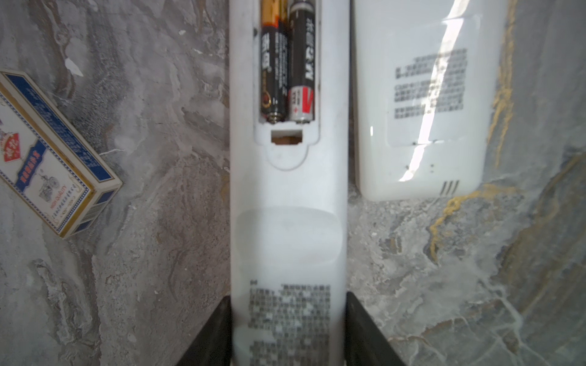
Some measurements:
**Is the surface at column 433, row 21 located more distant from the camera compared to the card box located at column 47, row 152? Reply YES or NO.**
NO

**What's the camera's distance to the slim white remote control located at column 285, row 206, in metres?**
0.076 metres

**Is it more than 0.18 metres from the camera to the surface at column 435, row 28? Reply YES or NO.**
NO

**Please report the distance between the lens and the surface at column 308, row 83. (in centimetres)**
7.3 centimetres

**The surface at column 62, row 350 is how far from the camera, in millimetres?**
230 millimetres

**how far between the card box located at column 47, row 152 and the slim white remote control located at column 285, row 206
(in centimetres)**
15.8 centimetres

